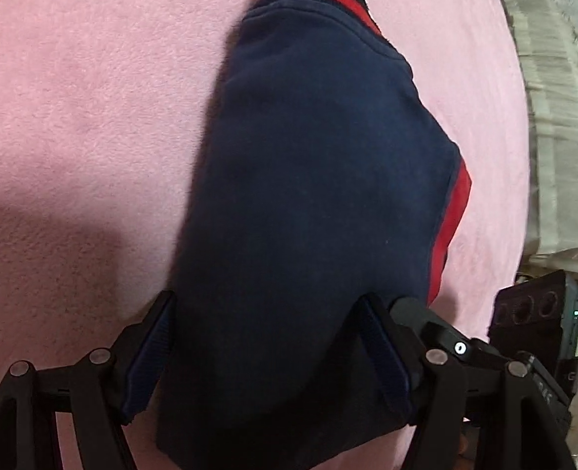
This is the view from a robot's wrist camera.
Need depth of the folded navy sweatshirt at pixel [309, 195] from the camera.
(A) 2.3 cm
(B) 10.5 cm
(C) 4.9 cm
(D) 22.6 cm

(B) 10.5 cm

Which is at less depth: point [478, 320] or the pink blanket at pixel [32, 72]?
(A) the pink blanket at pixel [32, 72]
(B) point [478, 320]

(A) the pink blanket at pixel [32, 72]

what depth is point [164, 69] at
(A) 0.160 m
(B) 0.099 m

(B) 0.099 m

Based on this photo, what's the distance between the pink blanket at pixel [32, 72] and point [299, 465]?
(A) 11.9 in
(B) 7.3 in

(B) 7.3 in

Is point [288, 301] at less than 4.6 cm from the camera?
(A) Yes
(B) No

(B) No

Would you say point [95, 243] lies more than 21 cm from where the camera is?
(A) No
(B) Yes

(A) No

